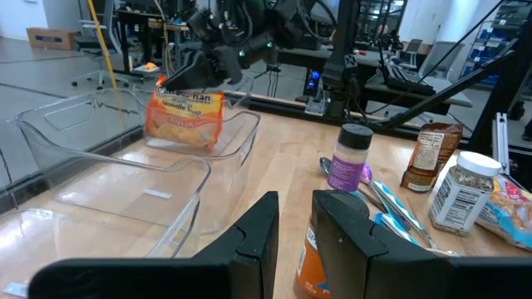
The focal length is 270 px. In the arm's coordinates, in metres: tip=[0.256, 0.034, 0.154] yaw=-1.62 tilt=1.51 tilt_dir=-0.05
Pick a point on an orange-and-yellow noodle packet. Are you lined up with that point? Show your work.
Orange-and-yellow noodle packet: pixel (184, 116)
Where the gripper would land if lowered straight down: below the picture
Offset right in the picture ≈ -0.137 m
Offset up in the picture ≈ 0.322 m
Picture right, in the arm's axes = (cos(yaw), sin(yaw)) = (cos(-1.62), sin(-1.62)) = (-0.049, -0.999)
Picture up, in the arm's axes = (-sin(yaw), cos(yaw)) = (0.999, -0.049)
Move = offset right × picture right + offset up × picture up = -0.137 × (-0.049, -0.999) + 0.322 × (0.999, -0.049) = (0.328, 0.121) m
Target = tip + move = (0.256, 0.034) + (0.328, 0.121) = (0.584, 0.155) m
Distance to move = √(0.328² + 0.121²) = 0.350 m
Lined up (within 0.02 m)? 0.350 ≥ 0.02, so no
